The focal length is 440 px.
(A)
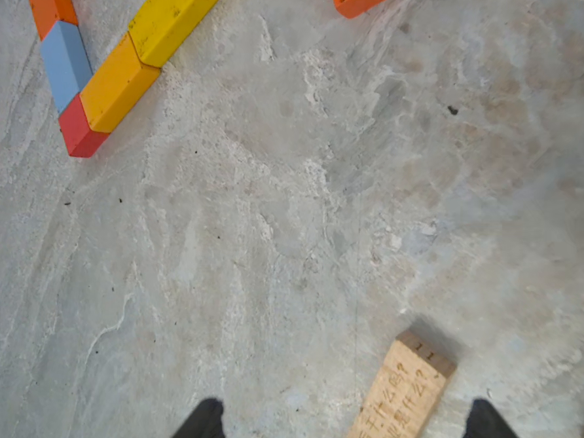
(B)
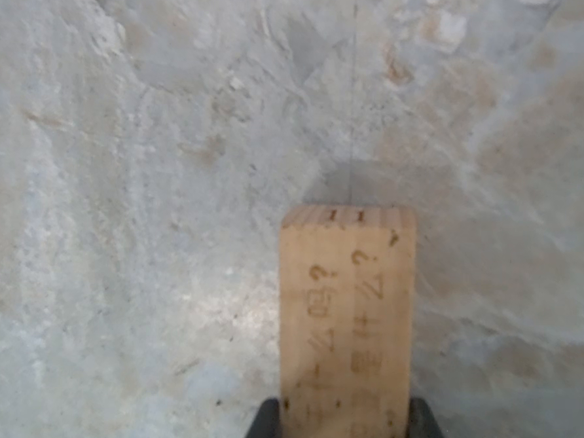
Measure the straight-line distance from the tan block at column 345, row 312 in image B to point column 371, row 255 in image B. 1.1 centimetres or so.
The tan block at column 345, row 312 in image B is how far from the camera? Somewhere near 8.2 centimetres.
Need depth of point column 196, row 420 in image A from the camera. Somewhere near 9.3 centimetres.
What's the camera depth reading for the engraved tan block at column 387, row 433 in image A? It's about 18.5 centimetres away.
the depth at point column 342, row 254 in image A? It's 21.1 centimetres away.
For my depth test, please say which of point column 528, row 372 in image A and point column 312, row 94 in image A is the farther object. Point column 312, row 94 in image A is further.
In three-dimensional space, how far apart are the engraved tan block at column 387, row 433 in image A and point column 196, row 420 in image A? My estimate is 11.8 centimetres.
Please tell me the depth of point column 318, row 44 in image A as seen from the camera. Maybe 21.4 centimetres.
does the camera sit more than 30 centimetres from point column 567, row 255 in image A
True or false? False
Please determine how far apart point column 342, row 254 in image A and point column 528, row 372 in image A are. I get 9.0 centimetres.
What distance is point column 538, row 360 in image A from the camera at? Somewhere near 16.2 centimetres.
